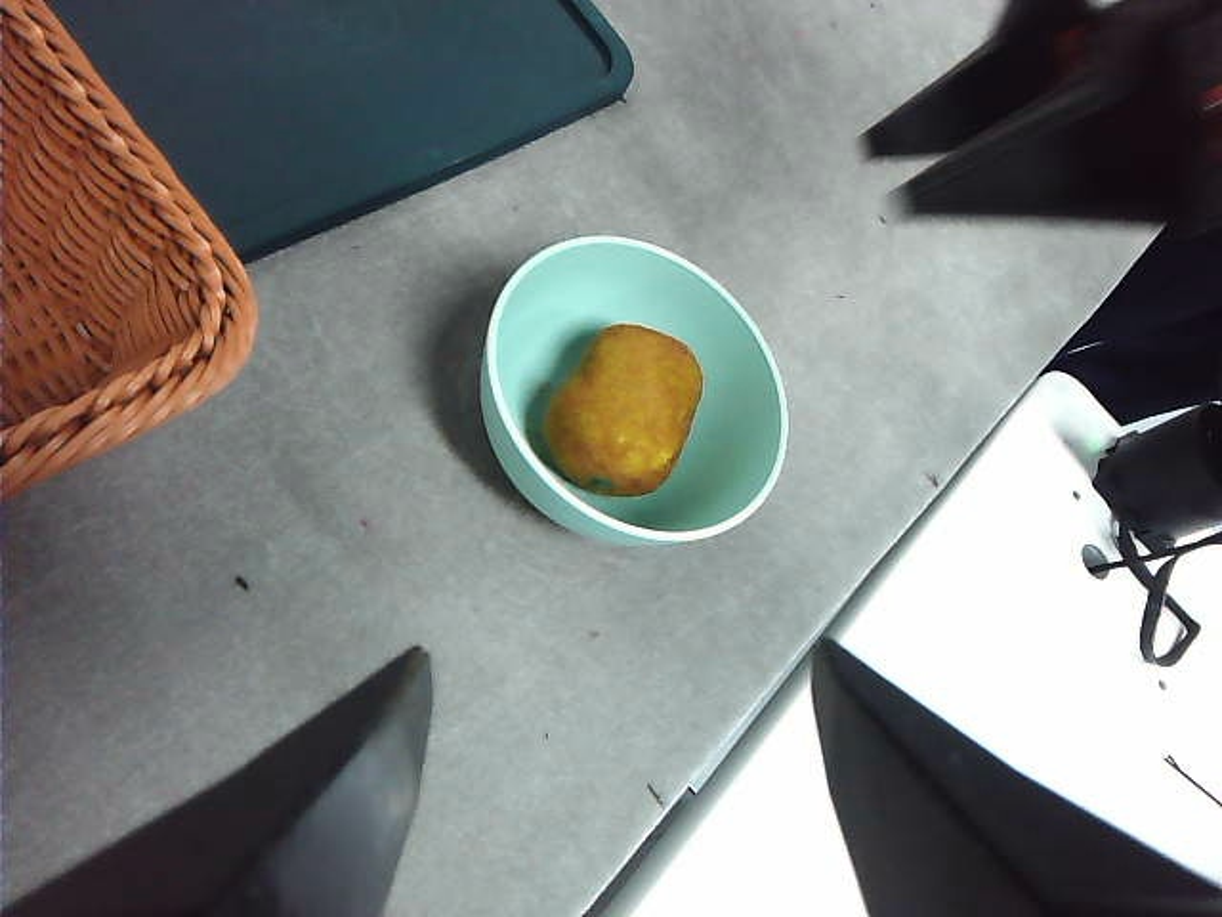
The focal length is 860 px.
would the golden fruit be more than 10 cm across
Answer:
No
